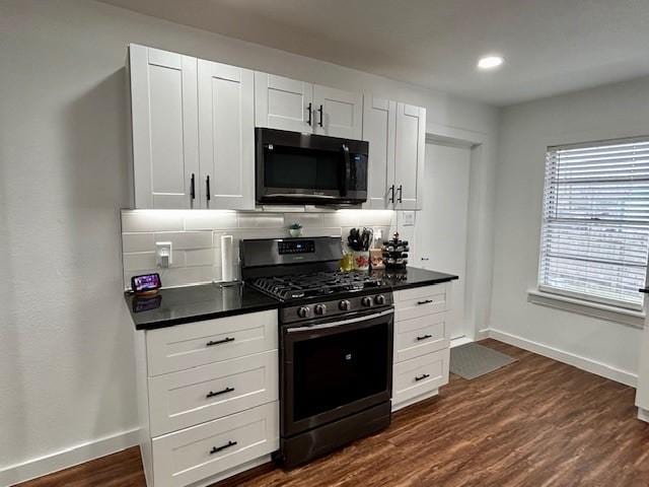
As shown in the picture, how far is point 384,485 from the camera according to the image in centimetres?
205

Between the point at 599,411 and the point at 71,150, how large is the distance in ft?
13.1

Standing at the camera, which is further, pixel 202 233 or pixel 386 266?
pixel 386 266

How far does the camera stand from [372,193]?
2.88 m

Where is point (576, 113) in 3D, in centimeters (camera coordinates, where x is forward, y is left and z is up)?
(356, -238, 123)

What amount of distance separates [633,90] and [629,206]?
3.18 ft

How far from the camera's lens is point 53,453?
84.0 inches

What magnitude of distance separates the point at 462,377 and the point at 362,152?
219 cm

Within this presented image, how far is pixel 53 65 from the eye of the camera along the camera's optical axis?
2012 millimetres

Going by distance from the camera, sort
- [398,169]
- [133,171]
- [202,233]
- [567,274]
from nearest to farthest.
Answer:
[133,171]
[202,233]
[398,169]
[567,274]

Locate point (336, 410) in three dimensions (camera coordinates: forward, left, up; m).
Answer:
(2.32, -0.07, -1.03)

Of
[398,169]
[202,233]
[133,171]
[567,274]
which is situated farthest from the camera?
[567,274]

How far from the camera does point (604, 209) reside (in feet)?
11.2

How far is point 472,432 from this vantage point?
101 inches

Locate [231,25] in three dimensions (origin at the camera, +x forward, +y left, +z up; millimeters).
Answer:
(2299, 566, 1328)

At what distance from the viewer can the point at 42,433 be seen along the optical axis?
211 centimetres

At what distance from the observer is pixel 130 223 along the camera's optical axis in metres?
2.26

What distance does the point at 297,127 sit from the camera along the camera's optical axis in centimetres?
245

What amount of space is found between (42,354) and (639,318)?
4393 mm

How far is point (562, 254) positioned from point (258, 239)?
3.07 meters

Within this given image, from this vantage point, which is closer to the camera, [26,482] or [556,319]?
[26,482]

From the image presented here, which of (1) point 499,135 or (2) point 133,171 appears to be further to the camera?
(1) point 499,135

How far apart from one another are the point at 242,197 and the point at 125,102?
87cm
